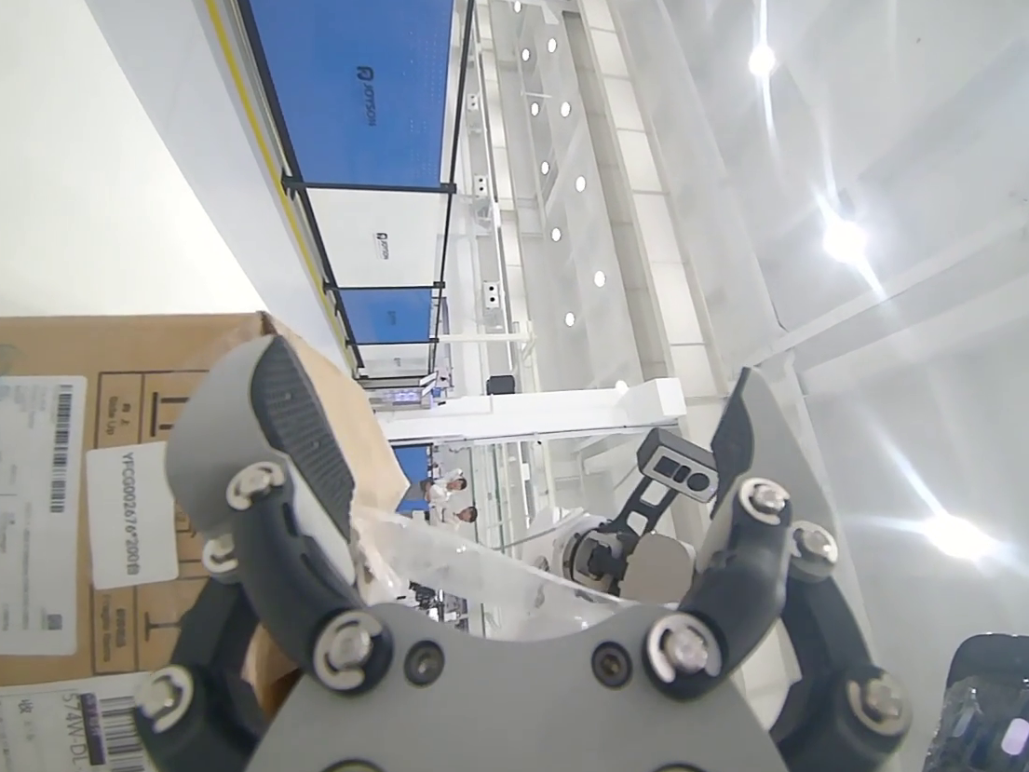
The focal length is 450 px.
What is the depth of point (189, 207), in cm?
43.0
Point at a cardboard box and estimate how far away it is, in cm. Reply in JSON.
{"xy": [141, 369], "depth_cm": 15.6}
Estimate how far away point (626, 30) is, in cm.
631.4
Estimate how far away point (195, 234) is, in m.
0.439
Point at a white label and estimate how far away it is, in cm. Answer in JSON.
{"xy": [128, 498], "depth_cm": 14.9}
